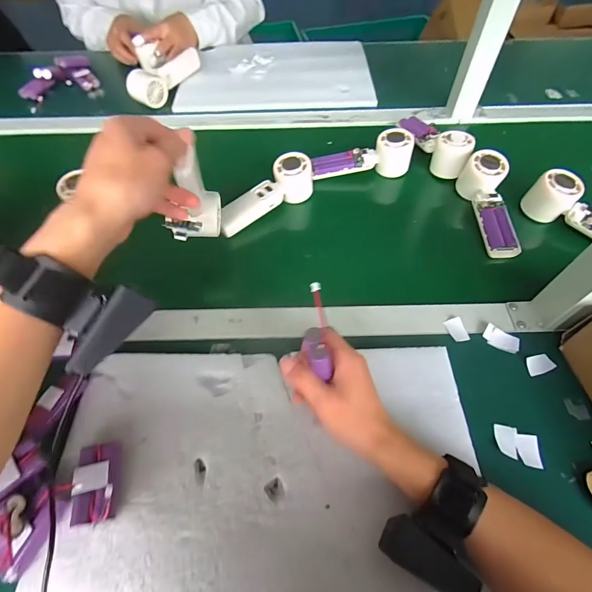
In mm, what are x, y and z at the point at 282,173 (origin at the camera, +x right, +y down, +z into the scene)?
(-20, -181, 509)

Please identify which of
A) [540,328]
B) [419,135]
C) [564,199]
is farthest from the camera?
[419,135]

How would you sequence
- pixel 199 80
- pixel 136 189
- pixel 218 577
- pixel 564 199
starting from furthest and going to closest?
pixel 199 80
pixel 564 199
pixel 218 577
pixel 136 189

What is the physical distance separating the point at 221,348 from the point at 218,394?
0.057 meters

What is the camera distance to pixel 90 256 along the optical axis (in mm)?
233

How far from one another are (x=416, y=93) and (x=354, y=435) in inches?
33.85

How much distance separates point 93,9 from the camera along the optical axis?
810mm

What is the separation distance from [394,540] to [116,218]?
0.323 meters

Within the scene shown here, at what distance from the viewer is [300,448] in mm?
340

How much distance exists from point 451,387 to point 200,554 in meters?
0.286

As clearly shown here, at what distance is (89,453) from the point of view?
1.069 feet

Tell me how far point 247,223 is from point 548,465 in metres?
0.453

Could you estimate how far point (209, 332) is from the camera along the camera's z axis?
1.380 ft

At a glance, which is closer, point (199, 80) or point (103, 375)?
point (103, 375)

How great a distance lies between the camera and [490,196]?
1.636 feet

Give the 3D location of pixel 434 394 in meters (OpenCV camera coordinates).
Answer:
(0.147, 0.104, 0.363)

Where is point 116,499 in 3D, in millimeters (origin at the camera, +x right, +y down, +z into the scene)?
(-164, 186, 315)

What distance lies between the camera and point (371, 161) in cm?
55.4

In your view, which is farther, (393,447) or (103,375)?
(103,375)

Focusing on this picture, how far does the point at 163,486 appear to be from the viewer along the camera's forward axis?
0.324 metres

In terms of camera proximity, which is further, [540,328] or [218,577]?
[540,328]

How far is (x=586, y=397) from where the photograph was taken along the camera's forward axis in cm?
36.3

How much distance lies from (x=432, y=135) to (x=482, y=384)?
41.9 centimetres
